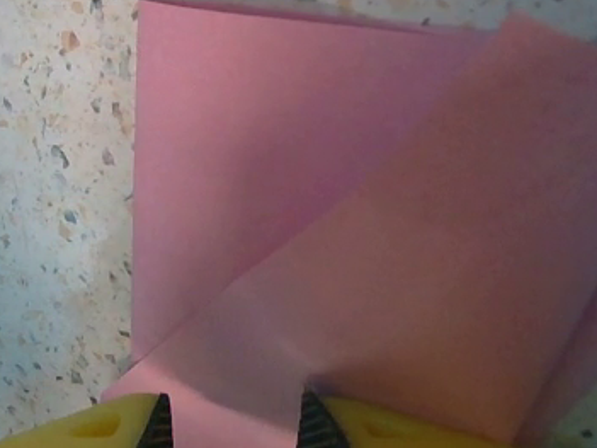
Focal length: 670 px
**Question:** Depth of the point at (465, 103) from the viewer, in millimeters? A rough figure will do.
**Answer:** About 73 millimeters.

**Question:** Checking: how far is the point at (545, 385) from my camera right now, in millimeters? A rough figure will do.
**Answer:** About 78 millimeters.

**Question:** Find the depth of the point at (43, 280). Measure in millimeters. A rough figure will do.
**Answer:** About 120 millimeters.

